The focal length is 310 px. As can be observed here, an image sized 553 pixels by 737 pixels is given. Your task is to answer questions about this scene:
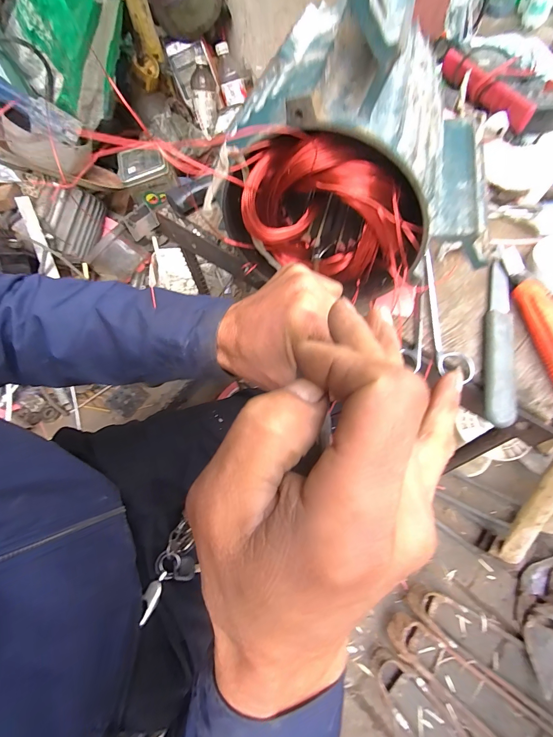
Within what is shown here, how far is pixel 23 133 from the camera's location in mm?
717

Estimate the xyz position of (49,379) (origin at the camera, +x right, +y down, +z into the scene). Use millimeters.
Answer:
(-195, 10, 288)

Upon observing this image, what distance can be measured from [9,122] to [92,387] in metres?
0.59

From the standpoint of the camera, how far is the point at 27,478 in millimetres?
265

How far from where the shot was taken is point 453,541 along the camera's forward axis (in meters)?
0.90

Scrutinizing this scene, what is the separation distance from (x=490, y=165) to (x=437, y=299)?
20.6 centimetres

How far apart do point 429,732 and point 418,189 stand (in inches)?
45.72

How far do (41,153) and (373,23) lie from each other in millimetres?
862

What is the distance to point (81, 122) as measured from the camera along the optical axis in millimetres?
784

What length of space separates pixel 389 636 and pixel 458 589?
24.2 cm

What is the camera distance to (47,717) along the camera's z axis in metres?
0.19

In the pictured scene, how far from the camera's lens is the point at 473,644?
0.78 meters

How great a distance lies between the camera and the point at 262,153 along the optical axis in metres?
0.20

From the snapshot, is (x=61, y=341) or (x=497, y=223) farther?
(x=497, y=223)

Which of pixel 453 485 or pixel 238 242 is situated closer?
pixel 238 242

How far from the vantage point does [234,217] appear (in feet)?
0.85

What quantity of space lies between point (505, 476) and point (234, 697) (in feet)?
3.89

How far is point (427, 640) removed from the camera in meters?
0.78

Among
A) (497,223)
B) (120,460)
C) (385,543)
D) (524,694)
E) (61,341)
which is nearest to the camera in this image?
(385,543)

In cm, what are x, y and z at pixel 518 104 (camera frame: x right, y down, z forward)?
(29.7, -32.2, 35.5)

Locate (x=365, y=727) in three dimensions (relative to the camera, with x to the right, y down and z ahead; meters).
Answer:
(0.222, 0.869, 0.739)

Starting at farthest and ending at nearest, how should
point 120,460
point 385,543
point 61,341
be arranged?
point 120,460, point 61,341, point 385,543

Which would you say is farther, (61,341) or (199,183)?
(199,183)
